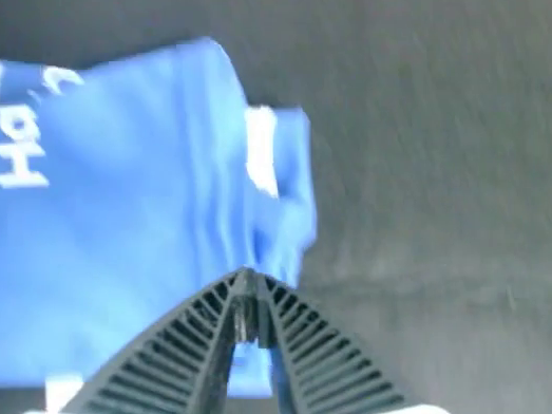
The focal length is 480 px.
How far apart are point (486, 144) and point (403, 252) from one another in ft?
0.249

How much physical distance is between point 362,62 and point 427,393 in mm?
176

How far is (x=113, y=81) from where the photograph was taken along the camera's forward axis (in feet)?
0.793

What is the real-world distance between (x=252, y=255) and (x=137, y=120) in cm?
8.9

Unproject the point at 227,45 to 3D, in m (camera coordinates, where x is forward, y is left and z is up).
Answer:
(0.259, 0.026, 0.087)

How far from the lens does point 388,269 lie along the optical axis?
25.1 cm

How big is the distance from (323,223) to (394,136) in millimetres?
62

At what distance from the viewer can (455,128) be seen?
0.263m

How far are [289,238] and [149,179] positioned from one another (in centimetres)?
7.7

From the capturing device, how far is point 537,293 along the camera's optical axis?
254 mm

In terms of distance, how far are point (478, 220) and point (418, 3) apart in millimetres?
124

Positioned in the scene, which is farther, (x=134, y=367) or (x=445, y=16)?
(x=445, y=16)

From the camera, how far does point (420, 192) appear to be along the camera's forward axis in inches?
10.15

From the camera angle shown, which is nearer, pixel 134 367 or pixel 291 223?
pixel 134 367

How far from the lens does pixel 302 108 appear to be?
25.9 cm

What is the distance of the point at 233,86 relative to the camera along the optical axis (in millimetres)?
251

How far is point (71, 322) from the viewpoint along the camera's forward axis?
0.754 ft

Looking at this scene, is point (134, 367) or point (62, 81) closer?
point (134, 367)

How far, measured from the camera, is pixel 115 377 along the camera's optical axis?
0.088 meters

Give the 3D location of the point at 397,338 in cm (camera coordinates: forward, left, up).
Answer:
(24.5, -6.2, -6.7)

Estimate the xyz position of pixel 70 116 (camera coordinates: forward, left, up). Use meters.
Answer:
(0.238, 0.102, 0.045)
